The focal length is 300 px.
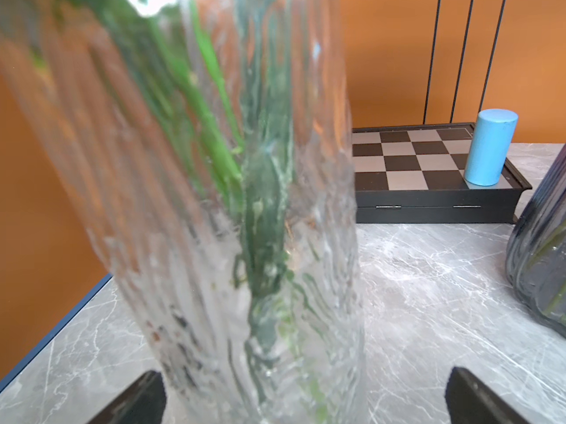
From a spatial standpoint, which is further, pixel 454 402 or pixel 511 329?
pixel 511 329

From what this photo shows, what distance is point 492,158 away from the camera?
9.63 inches

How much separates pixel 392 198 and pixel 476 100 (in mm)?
250

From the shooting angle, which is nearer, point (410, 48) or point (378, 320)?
point (378, 320)

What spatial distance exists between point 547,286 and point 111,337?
1.020 ft

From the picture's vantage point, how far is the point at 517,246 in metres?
0.195

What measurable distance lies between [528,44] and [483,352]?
0.376 metres

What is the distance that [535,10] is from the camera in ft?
1.091

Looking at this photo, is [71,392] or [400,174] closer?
[71,392]

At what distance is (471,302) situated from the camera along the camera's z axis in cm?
20.9

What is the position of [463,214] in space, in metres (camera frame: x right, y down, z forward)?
(0.174, 0.003, 0.271)

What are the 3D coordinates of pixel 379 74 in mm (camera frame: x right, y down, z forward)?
(142, -189, 426)

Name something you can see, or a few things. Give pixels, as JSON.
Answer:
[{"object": "clear vase", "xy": [237, 233]}]

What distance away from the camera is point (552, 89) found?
365 mm

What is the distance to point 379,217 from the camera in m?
0.293

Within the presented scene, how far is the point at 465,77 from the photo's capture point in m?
0.391

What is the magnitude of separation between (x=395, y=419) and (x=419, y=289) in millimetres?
96

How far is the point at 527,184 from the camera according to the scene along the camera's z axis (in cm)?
24.8
